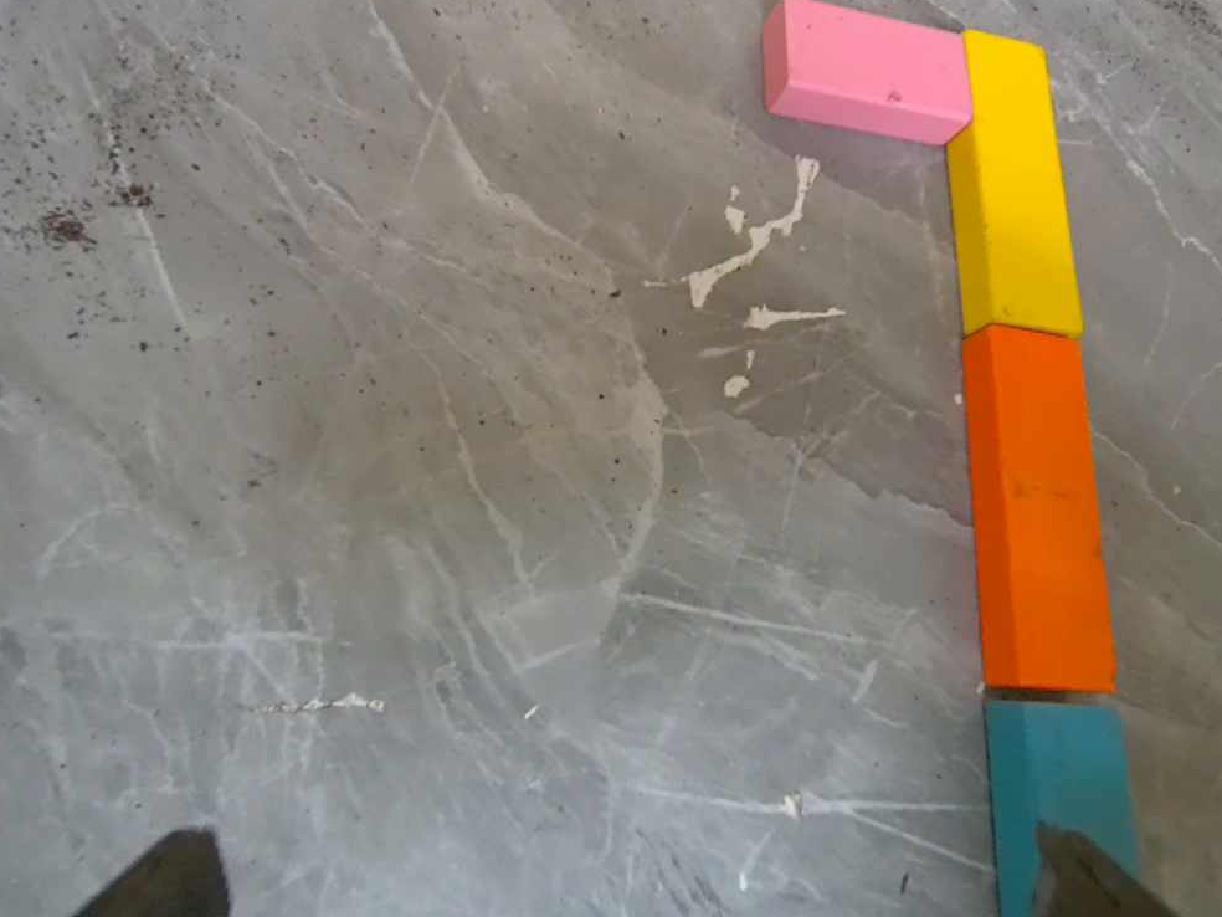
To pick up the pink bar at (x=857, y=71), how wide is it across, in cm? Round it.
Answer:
3 cm wide.
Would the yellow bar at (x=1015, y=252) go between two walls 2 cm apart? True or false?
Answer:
false
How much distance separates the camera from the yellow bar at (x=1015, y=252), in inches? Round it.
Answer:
I'd say 9 in.
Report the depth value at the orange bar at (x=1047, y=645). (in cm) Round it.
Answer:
Around 21 cm.
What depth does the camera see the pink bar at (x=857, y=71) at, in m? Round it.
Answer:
About 0.24 m from the camera.
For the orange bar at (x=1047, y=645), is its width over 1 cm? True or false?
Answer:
true
